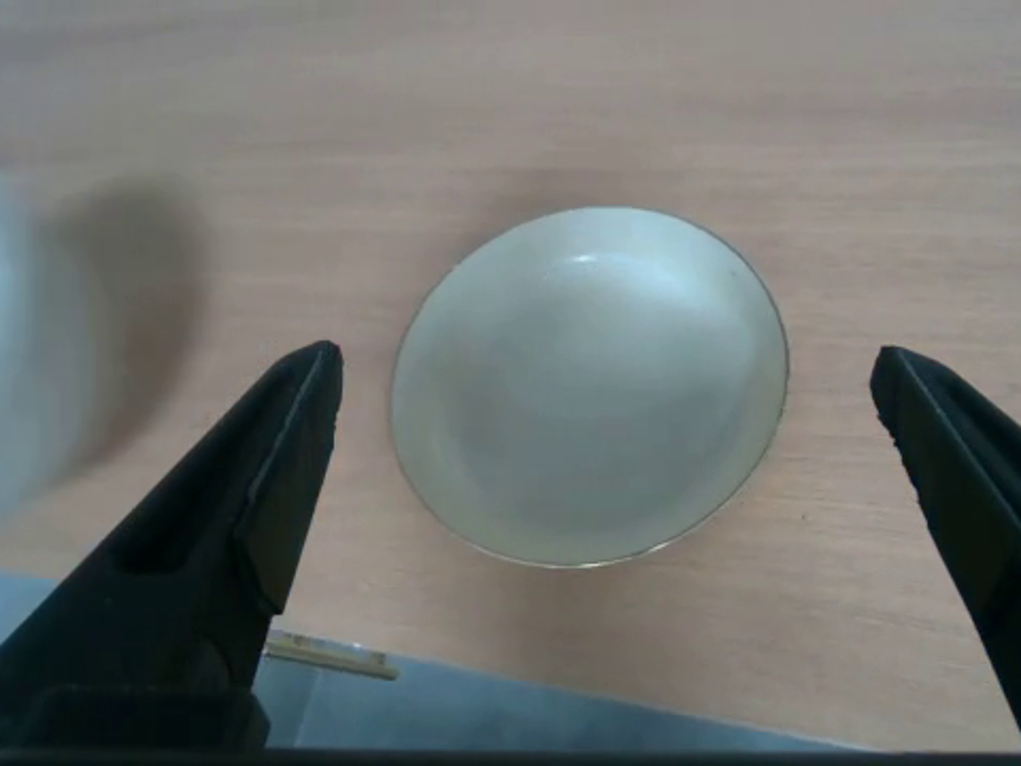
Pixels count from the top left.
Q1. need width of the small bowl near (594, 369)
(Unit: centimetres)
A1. 15.0 cm

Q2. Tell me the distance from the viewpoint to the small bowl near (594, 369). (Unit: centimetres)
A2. 28.4 cm

